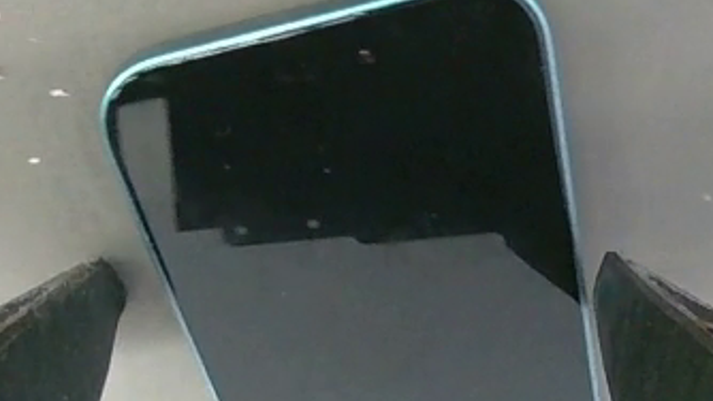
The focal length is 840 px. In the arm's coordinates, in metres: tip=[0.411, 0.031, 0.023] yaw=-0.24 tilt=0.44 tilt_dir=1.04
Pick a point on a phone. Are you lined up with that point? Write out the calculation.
Phone: pixel (344, 171)
Where the gripper would land: (354, 286)
Gap right in the image ≈ -0.003 m
Gap up in the image ≈ 0.024 m
Image right, in the arm's axes = (cos(yaw), sin(yaw)) = (cos(-0.24), sin(-0.24)) = (0.971, -0.238)
Image up, in the arm's axes = (-sin(yaw), cos(yaw)) = (0.238, 0.971)
Move = gap right · image right + gap up · image up = -0.003 · (0.971, -0.238) + 0.024 · (0.238, 0.971) = (0.003, 0.024) m
Target = tip + move = (0.411, 0.031) + (0.003, 0.024) = (0.414, 0.055) m
Length of the move = √(0.003² + 0.024²) = 0.024 m
Lined up (within 0.02 m)? 0.024 ≥ 0.02, so no
